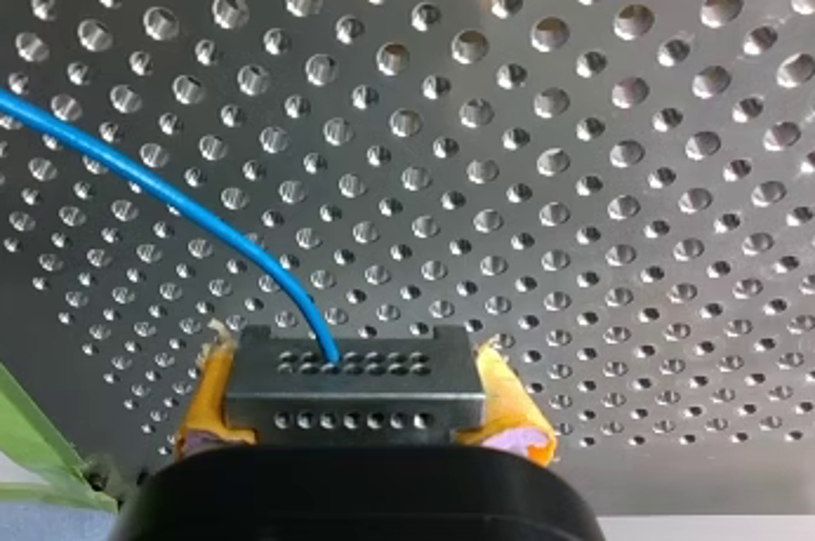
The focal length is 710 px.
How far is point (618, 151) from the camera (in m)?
0.21
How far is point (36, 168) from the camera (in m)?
0.24
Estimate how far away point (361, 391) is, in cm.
11.3
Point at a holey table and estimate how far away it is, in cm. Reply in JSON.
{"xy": [604, 212], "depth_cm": 22.0}
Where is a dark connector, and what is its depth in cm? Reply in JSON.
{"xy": [359, 375], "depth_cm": 11.7}
